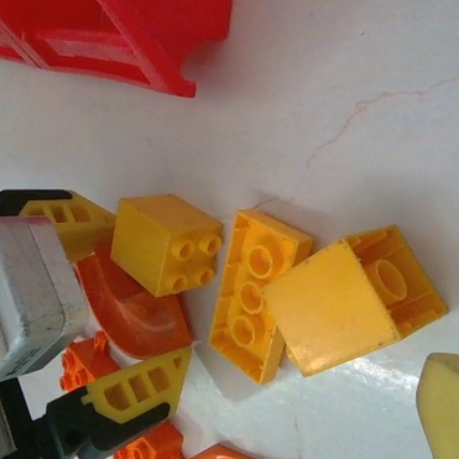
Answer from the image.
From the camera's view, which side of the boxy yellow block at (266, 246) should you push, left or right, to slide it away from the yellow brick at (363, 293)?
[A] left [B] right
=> [B] right
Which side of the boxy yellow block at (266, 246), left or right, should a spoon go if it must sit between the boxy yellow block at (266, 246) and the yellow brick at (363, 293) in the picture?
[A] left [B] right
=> [B] right
